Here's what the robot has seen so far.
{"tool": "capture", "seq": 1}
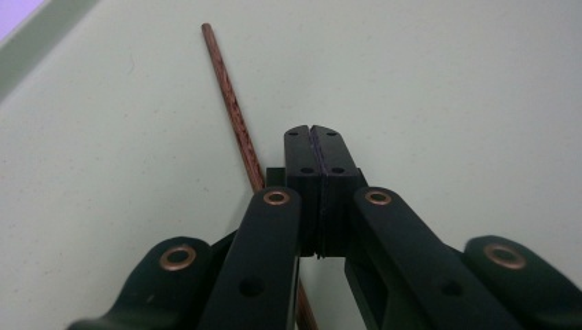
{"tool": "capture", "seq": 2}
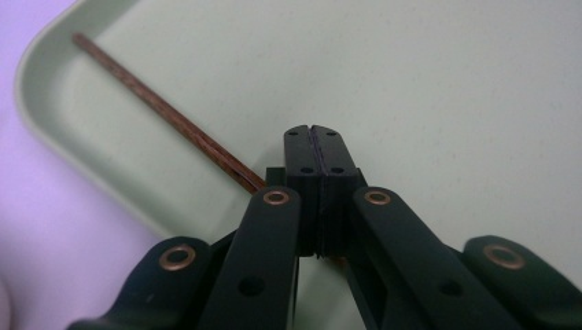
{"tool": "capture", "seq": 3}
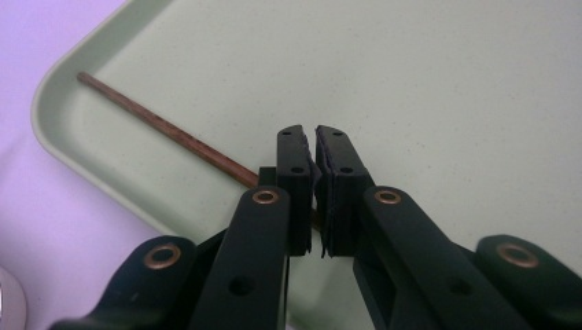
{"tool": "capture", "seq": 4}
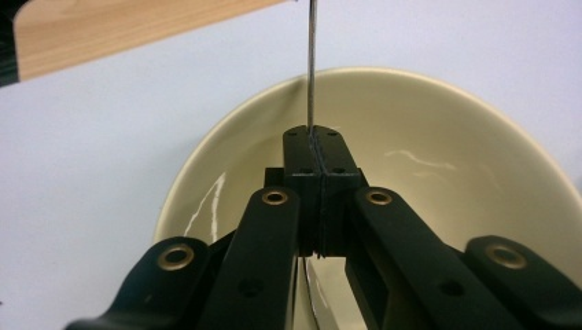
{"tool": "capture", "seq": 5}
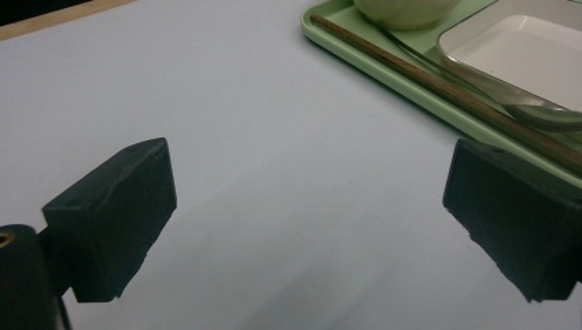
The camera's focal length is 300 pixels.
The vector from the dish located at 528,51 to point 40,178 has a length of 0.370 metres.
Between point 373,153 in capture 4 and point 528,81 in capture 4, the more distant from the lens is point 528,81 in capture 4.
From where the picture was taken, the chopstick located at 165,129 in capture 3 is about 0.129 metres away.
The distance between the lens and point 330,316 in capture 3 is 0.102 metres.
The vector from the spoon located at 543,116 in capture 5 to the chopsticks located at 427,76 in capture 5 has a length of 0.073 metres.
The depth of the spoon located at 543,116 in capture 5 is 0.175 metres.
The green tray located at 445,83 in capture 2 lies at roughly 0.126 metres from the camera.
